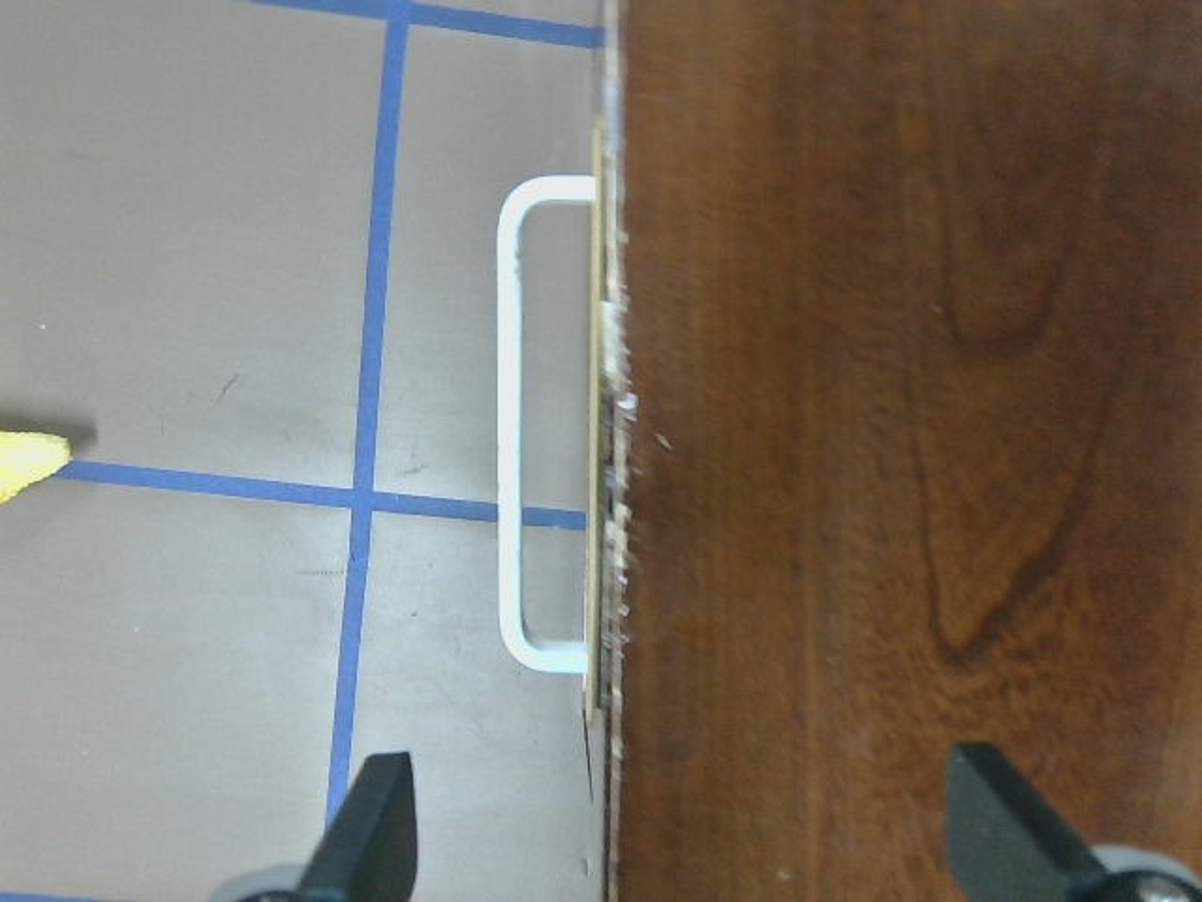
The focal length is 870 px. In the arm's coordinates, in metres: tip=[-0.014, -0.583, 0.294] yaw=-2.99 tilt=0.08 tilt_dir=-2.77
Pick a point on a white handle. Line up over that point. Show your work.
White handle: at (549, 656)
Going straight down, the gripper lands at: (629, 627)
Offset right in the picture ≈ -0.023 m
Offset up in the picture ≈ -0.041 m
Picture right, in the arm's axes = (cos(yaw), sin(yaw)) = (cos(-2.99), sin(-2.99)) = (-0.989, -0.151)
Picture up, in the arm's axes = (-sin(yaw), cos(yaw)) = (0.151, -0.989)
Move = offset right × picture right + offset up × picture up = -0.023 × (-0.989, -0.151) + (-0.041) × (0.151, -0.989) = (0.017, 0.044) m
Target = tip + move = (-0.014, -0.583) + (0.017, 0.044) = (0.003, -0.539) m
Distance to move = √(0.017² + 0.044²) = 0.047 m
Lined up to begin with (within 0.02 m)? 0.047 ≥ 0.02, so no
